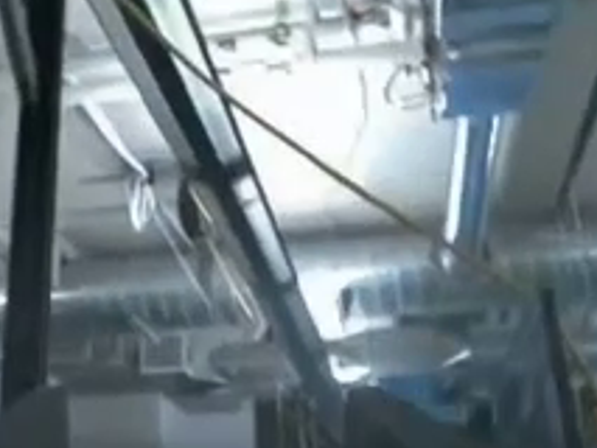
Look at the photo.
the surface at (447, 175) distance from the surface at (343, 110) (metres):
0.62
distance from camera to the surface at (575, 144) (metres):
3.48
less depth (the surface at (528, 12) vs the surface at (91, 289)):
surface at (528, 12)
